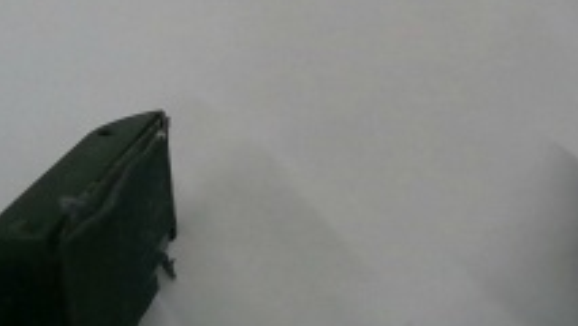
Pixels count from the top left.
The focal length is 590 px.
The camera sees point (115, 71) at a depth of 12 cm.
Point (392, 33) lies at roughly 12 cm from the camera.
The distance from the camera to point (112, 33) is 13 cm.
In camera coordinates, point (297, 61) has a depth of 12 cm.
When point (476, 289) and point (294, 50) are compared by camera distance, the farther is point (294, 50).
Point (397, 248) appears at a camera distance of 10 cm.
